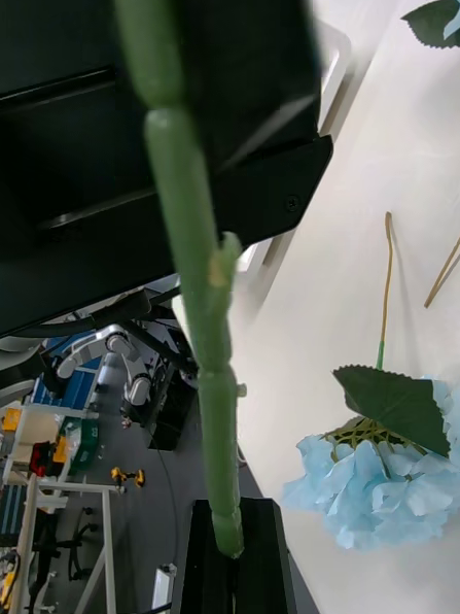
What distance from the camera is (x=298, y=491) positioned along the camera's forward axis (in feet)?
0.992

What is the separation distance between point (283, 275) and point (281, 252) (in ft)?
0.142

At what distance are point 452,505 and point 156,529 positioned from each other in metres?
2.720

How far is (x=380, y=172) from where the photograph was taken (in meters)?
0.467

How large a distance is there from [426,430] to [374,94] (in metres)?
0.447

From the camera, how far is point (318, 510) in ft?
0.964

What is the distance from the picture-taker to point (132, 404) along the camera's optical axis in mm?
2752

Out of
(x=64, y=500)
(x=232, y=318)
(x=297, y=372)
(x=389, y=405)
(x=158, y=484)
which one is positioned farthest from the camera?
(x=64, y=500)

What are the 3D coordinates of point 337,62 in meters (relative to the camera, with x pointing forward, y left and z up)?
(0.537, -0.142, 0.325)

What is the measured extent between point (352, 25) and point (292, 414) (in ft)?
1.888

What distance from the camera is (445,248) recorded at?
36.4 cm

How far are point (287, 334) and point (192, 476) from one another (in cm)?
202.0

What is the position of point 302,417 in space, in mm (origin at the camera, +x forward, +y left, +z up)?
(478, -85, -131)

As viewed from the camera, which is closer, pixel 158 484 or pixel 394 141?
pixel 394 141

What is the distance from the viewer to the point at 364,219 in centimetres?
46.9

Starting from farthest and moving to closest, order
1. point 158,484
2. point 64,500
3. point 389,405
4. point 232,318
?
1. point 64,500
2. point 158,484
3. point 232,318
4. point 389,405

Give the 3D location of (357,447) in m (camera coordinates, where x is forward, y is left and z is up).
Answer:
(0.279, -0.088, -0.097)

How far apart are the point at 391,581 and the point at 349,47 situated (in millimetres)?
606

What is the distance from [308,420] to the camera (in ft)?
1.531

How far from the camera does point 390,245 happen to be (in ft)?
1.389

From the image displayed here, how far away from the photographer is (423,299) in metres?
0.371

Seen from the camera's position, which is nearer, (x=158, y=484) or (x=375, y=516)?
(x=375, y=516)

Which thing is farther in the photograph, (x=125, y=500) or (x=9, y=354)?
(x=125, y=500)
